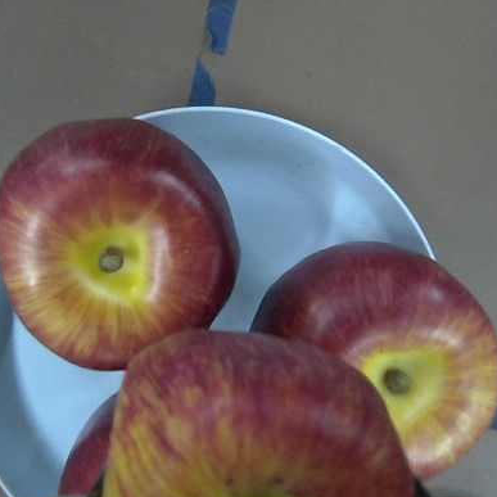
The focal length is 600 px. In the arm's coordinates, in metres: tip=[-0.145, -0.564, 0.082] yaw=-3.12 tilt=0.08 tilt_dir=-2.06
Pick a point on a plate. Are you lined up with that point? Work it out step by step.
Plate: at (302, 197)
Going straight down, the gripper lands at: (227, 379)
Gap right in the image ≈ 0.031 m
Gap up in the image ≈ 0.072 m
Image right, in the arm's axes = (cos(yaw), sin(yaw)) = (cos(-3.12), sin(-3.12)) = (-1.000, -0.022)
Image up, in the arm's axes = (-sin(yaw), cos(yaw)) = (0.022, -1.000)
Move = gap right * image right + gap up * image up = 0.031 * (-1.000, -0.022) + 0.072 * (0.022, -1.000) = (-0.029, -0.073) m
Target = tip + move = (-0.145, -0.564) + (-0.029, -0.073) = (-0.174, -0.637) m
Distance to move = sqrt((-0.029)^2 + (-0.073)^2) = 0.079 m
Lined up (within 0.02 m)? 0.079 >= 0.02, so no
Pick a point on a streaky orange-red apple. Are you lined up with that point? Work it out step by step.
Streaky orange-red apple: at (254, 442)
Going straight down, the gripper lands at: (227, 379)
Gap right in the image ≈ -0.003 m
Gap up in the image ≈ 0.024 m (measured parallel to the ground, though from here the point appears below the landing spot)
Image right, in the arm's axes = (cos(yaw), sin(yaw)) = (cos(-3.12), sin(-3.12)) = (-1.000, -0.022)
Image up, in the arm's axes = (-sin(yaw), cos(yaw)) = (0.022, -1.000)
Move = gap right * image right + gap up * image up = -0.003 * (-1.000, -0.022) + 0.024 * (0.022, -1.000) = (0.004, -0.024) m
Target = tip + move = (-0.145, -0.564) + (0.004, -0.024) = (-0.141, -0.588) m
Distance to move = sqrt(0.004^2 + (-0.024)^2) = 0.024 m
Lined up (within 0.02 m)? 0.024 >= 0.02, so no
